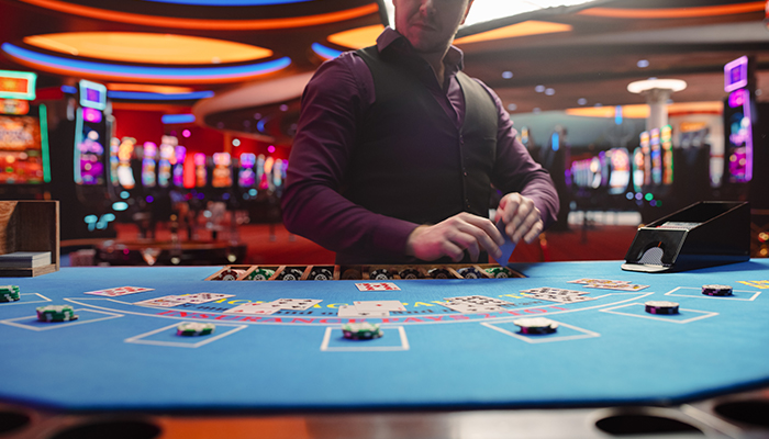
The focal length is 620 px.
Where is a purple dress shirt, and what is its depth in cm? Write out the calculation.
Position in the image: (337, 144)
Opposite edges: (289, 166), (520, 142)
Size in pixels = sqrt((520 - 289)^2 + (166 - 142)^2) = 232 px
True size ≈ 55.6 cm
Depth = focal length * true size / size in pixels = 620 * 55.6 / 232 = 148.6 cm
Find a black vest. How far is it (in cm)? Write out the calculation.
Position in the image: (421, 149)
Opposite edges: (364, 48), (456, 213)
Size in pixels = sqrt((456 - 364)^2 + (213 - 48)^2) = 189 px
True size ≈ 48.2 cm
Depth = focal length * true size / size in pixels = 620 * 48.2 / 189 = 158.1 cm
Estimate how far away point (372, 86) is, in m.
1.55
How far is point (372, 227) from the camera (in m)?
1.35
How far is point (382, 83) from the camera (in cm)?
155.7
